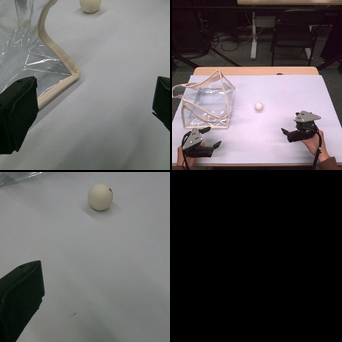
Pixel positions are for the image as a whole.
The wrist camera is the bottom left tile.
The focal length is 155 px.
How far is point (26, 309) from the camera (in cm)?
7.0
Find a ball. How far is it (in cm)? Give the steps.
Position in the image: (100, 196)
Edge pixels: (100, 183), (100, 210)
Size in the image = 210 - 183 = 27 px
Actual size ≈ 3.9 cm
Distance from the camera = focal length · actual size / size in the image = 155 · 3.9 / 27 = 22.4 cm
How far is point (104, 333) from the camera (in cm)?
14.7
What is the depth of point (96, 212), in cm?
24.9
